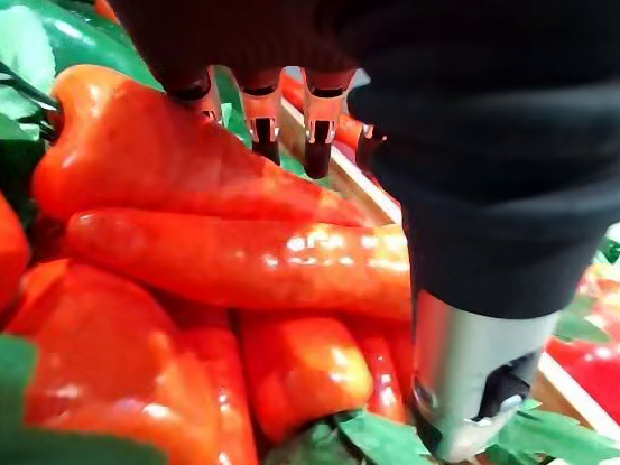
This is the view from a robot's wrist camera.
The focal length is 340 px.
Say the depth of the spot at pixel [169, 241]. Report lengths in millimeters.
About 90 mm.

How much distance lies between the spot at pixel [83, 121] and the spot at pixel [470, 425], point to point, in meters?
About 0.126 m.

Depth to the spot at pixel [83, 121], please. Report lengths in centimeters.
About 9.2 cm.

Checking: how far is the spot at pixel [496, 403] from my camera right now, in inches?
About 3.0 in.

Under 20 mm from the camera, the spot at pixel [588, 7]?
Nope.

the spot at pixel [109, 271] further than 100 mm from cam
Nope.

